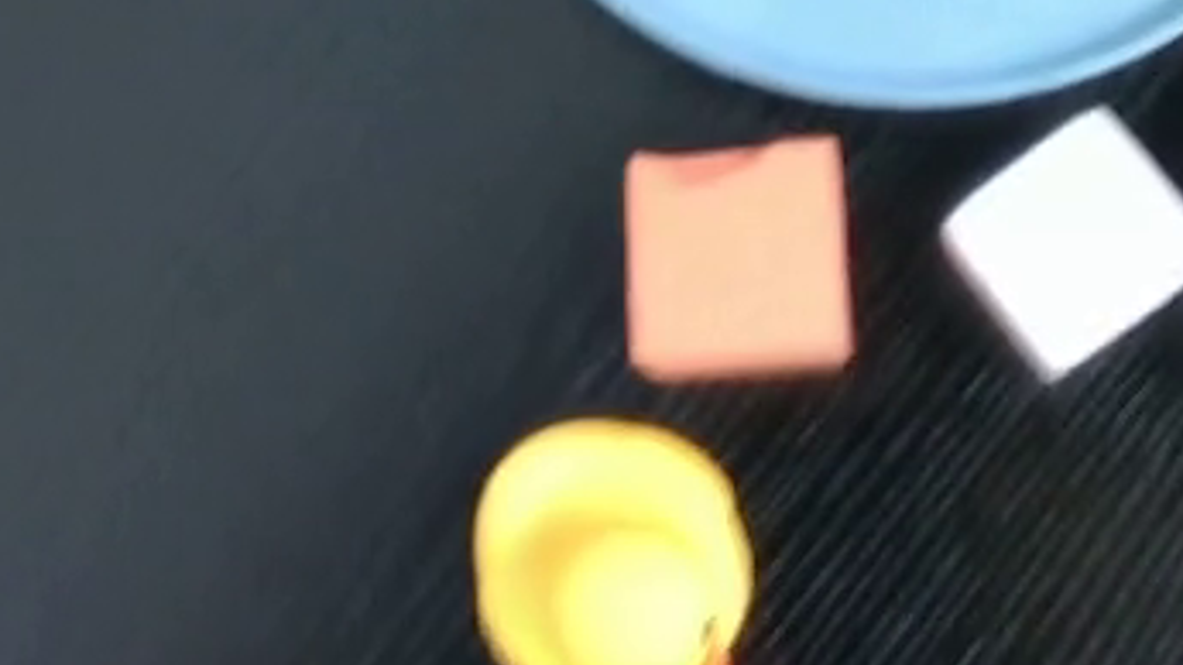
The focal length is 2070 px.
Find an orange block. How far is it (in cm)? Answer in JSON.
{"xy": [735, 231], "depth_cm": 34.7}
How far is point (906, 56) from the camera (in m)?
0.384
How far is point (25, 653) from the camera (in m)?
0.379
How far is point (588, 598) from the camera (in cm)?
33.5
